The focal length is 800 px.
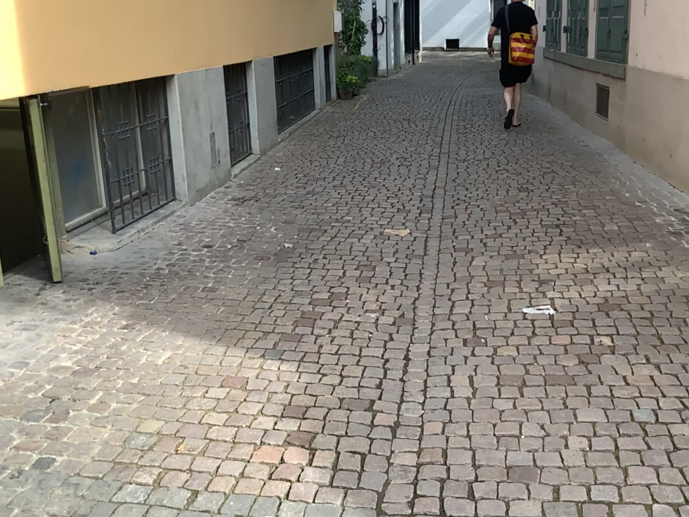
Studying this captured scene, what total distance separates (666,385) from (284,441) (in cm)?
153

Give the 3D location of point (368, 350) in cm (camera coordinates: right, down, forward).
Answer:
(11, 42, 370)

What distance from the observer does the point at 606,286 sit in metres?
4.35

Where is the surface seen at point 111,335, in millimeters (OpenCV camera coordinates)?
(-1101, 364, 3848)

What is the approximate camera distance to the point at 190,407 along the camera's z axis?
3.17 metres

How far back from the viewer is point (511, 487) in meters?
2.62

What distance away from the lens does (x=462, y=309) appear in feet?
13.7

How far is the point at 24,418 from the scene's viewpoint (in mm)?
3045

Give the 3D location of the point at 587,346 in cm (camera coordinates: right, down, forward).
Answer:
(110, 40, 360)

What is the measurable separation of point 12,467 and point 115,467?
13.0 inches

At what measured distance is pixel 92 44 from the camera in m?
4.74

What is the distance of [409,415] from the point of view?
3108 millimetres

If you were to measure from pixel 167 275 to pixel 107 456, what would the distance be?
6.61 feet

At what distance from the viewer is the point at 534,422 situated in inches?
118

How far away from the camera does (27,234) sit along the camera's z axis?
475 cm
